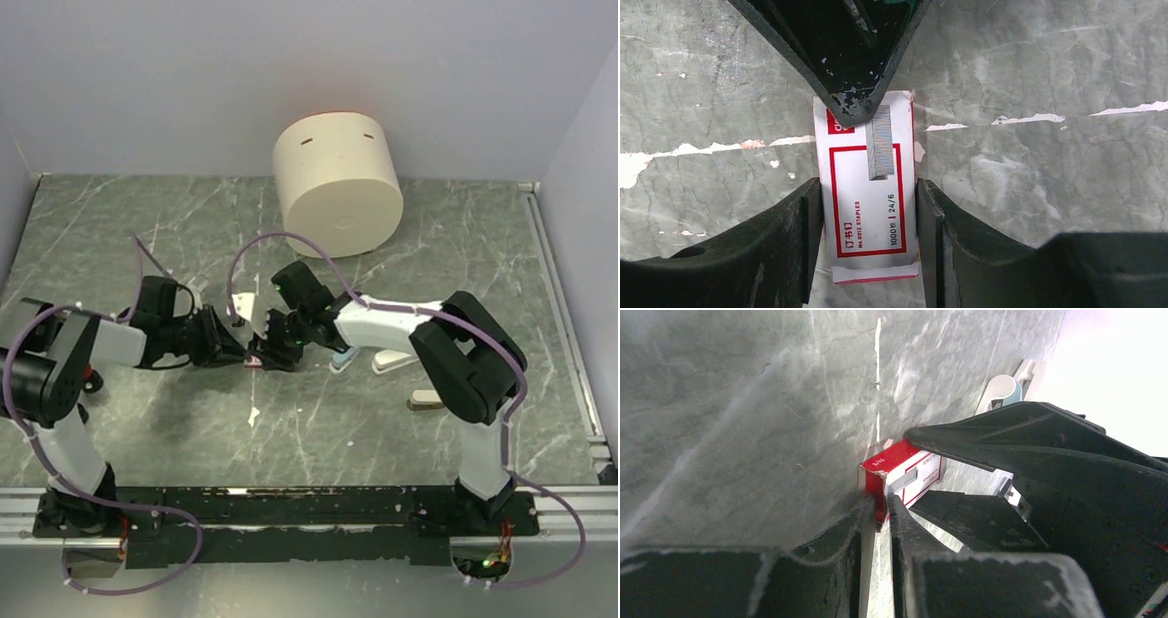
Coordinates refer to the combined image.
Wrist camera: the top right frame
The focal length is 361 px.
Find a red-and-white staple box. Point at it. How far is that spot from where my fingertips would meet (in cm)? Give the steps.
Where the fingertips would meet: pixel (870, 187), depth ≈ 14.9 cm
Red-and-white staple box: pixel (872, 194), depth ≈ 13.8 cm
Ahead = object depth − fingertip depth = 13.8 − 14.9 = -1.1 cm
Right of the fingertips ≈ 0.1 cm
Down from the fingertips ≈ 0.1 cm
Total distance = √(ahead² + right² + down²) = √((-1.1)² + 0.1² + 0.1²) = 1.1 cm
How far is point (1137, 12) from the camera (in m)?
0.147
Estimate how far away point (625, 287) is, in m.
0.040
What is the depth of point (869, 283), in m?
0.160
